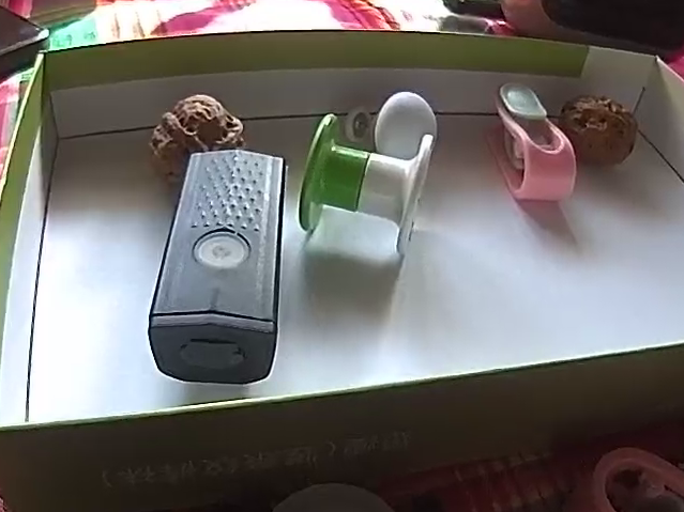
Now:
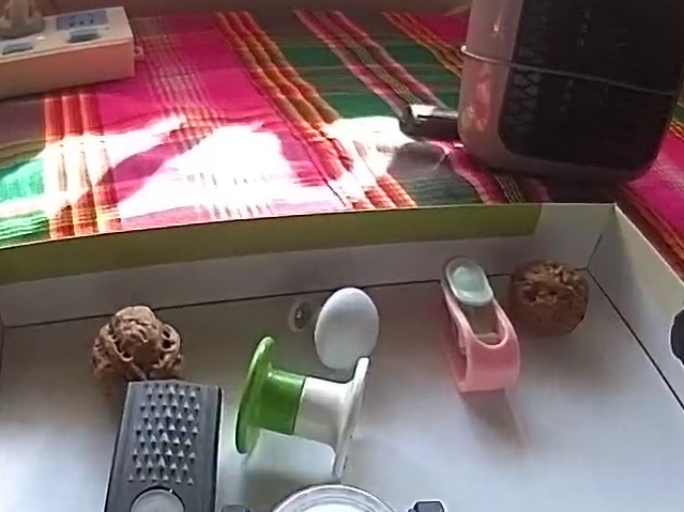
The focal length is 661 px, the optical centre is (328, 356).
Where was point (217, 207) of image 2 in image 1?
hidden
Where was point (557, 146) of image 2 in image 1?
[598, 20]
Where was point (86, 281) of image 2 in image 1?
[147, 86]
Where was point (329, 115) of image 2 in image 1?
out of view
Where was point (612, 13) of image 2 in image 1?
out of view
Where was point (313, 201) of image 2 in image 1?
hidden
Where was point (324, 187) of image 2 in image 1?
hidden
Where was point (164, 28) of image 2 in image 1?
out of view
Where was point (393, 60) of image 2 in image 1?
out of view
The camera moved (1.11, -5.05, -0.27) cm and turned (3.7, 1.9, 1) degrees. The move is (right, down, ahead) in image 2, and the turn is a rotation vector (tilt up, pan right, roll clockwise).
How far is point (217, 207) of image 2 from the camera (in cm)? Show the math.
In image 1: hidden, so can't triangulate
Depth by eye ~ 27.0 cm
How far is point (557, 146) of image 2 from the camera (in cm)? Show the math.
In image 1: (598, 20)
Lens distortion: too large to triangulate
Depth by eye ~ 30.2 cm
